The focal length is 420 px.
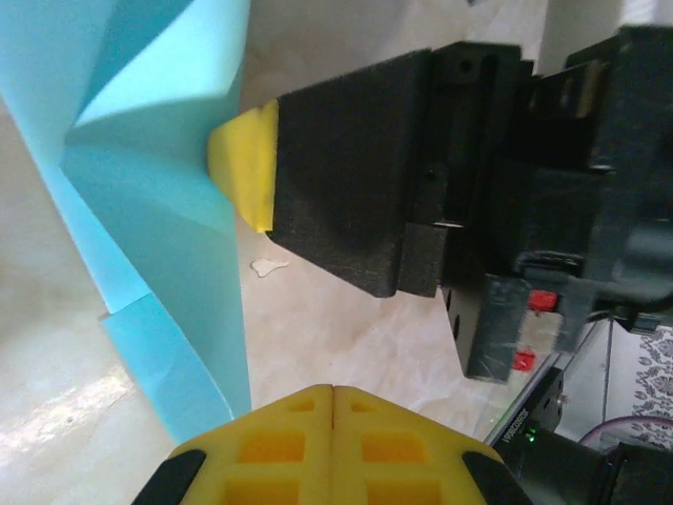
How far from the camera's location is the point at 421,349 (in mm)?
238

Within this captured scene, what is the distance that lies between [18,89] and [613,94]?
0.406ft

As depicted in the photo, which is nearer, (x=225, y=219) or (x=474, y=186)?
(x=474, y=186)

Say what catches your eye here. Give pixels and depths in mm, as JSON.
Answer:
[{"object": "paper", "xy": [159, 211], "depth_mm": 121}, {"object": "small white fleck", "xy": [269, 266], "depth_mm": 155}]

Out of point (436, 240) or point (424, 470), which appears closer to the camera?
point (424, 470)

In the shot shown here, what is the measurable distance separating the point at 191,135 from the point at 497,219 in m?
0.092

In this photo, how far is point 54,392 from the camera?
0.112 meters

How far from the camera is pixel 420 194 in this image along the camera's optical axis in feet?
0.330

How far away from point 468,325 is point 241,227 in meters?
0.087

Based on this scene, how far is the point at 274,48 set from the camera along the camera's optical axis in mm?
143

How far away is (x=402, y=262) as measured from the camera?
0.106 meters

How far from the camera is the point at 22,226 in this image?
101 mm

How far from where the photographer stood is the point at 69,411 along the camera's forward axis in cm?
11.5

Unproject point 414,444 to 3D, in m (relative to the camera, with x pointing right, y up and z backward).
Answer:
(0.015, -0.033, -0.071)

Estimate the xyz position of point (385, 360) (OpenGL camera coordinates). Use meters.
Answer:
(0.029, -0.054, -0.216)

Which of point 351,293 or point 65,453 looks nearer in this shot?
point 65,453

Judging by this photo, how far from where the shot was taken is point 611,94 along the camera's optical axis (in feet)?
0.214

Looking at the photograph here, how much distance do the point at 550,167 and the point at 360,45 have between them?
12.5 centimetres
